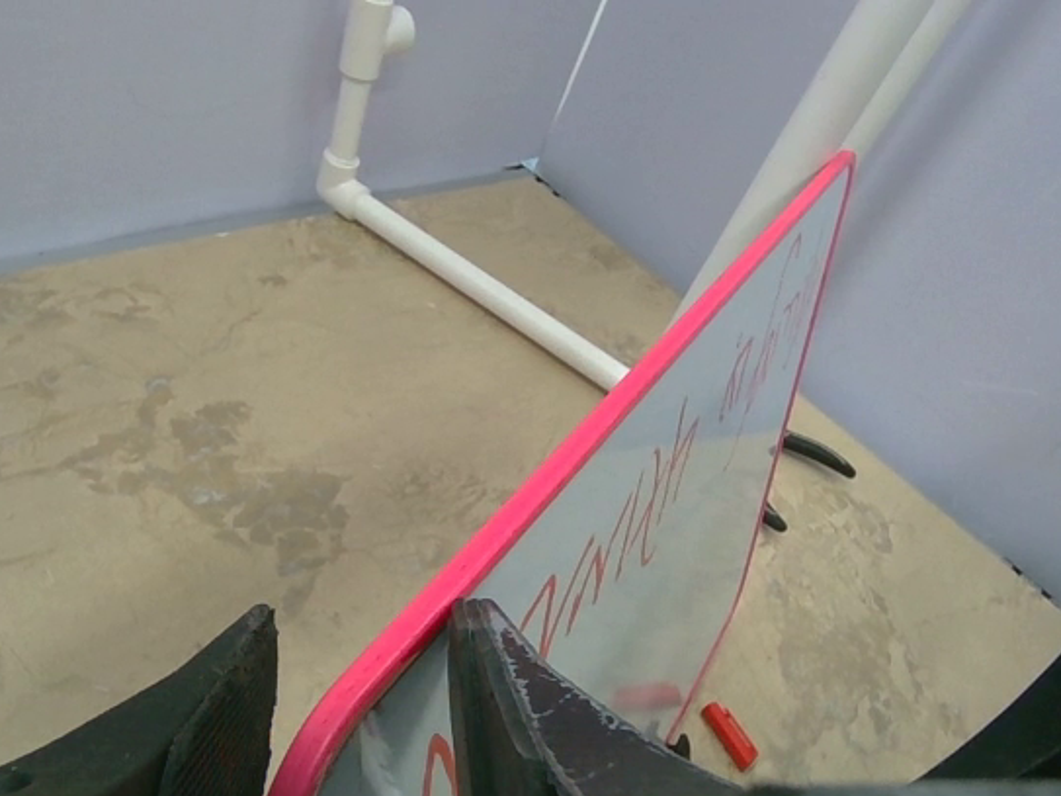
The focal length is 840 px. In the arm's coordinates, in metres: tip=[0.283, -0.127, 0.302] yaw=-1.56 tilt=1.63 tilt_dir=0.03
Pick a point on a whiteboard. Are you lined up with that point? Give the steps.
Whiteboard: at (612, 552)
Going straight down, the gripper lands at: (376, 614)
Offset right in the image: about 0.074 m
Offset up in the image: about 0.061 m
Image right, in the arm's axes = (cos(yaw), sin(yaw)) = (cos(-1.56), sin(-1.56)) = (0.011, -1.000)
Image up, in the arm's axes = (-sin(yaw), cos(yaw)) = (1.000, 0.011)
Move = offset right * image right + offset up * image up = 0.074 * (0.011, -1.000) + 0.061 * (1.000, 0.011) = (0.062, -0.073) m
Target = tip + move = (0.283, -0.127) + (0.062, -0.073) = (0.345, -0.200) m
Distance to move = sqrt(0.062^2 + (-0.073)^2) = 0.096 m
Lined up (within 0.02 m)? 0.096 >= 0.02, so no
